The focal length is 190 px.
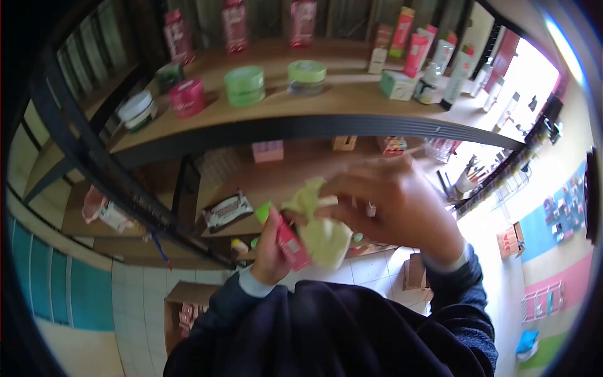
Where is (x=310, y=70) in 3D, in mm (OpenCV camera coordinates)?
(10, -166, 219)

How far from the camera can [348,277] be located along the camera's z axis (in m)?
1.258

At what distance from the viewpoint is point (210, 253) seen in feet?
2.941

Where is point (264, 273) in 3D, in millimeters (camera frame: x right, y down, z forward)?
(-57, 115, 265)

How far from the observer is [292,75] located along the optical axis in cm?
22.3

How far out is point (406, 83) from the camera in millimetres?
234

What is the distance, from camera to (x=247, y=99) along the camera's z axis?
8.66 inches

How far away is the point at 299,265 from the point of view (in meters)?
0.286

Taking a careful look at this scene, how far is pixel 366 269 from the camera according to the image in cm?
133.8

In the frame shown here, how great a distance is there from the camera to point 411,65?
26.0 centimetres

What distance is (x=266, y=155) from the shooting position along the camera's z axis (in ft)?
2.222

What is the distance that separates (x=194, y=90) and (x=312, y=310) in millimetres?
341

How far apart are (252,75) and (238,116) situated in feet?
0.194

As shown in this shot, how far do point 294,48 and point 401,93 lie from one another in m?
0.284

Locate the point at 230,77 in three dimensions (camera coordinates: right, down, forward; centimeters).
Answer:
(-9.5, -15.3, 20.5)

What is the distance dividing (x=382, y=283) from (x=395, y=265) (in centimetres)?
19.1
